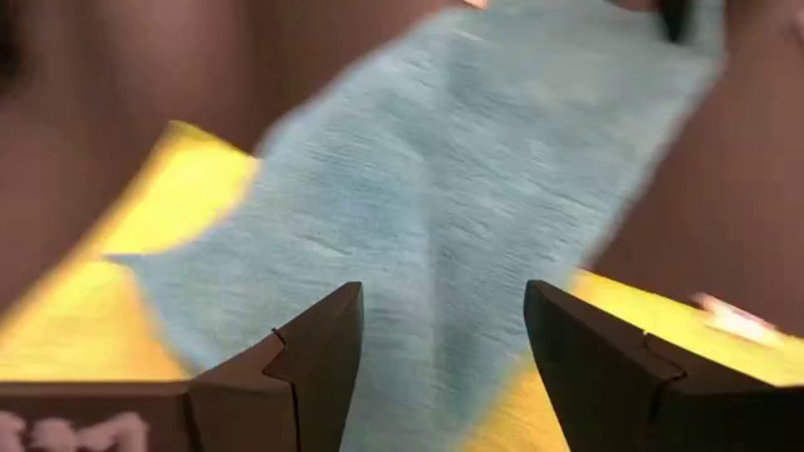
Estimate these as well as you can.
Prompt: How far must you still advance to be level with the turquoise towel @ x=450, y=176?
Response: 80mm

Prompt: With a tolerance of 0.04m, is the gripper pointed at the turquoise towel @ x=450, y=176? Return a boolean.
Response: True

